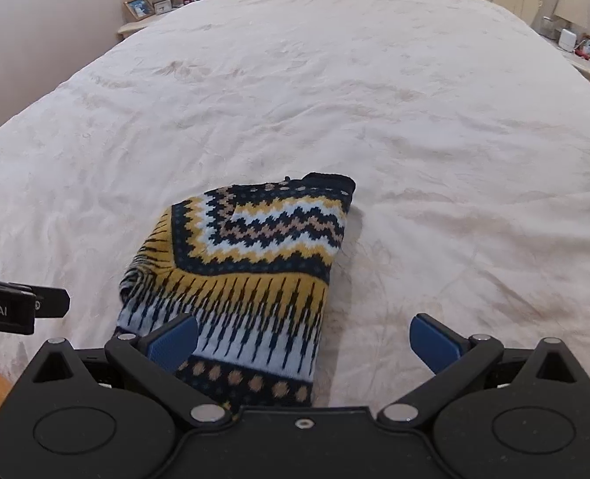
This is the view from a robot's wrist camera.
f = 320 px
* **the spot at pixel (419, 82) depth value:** 58.0 centimetres
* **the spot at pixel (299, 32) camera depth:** 80.2 centimetres
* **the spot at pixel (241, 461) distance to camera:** 4.5 centimetres
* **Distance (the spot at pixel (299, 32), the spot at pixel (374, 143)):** 58.3 centimetres
